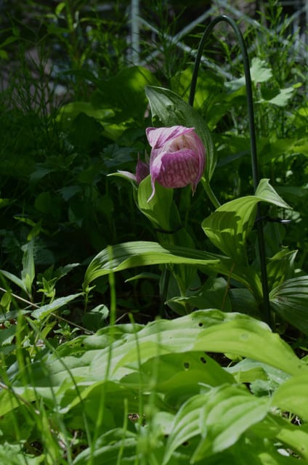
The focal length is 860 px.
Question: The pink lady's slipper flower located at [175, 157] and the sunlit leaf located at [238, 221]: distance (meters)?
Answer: 0.098 m

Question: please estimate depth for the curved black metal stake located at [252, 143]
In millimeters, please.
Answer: 800 mm

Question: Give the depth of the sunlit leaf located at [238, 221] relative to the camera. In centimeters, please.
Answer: 82.2 cm

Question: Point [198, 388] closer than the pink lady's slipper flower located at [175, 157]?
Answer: Yes

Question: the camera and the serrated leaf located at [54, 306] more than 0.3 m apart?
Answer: Yes

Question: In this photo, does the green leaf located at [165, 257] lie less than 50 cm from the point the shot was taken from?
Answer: No

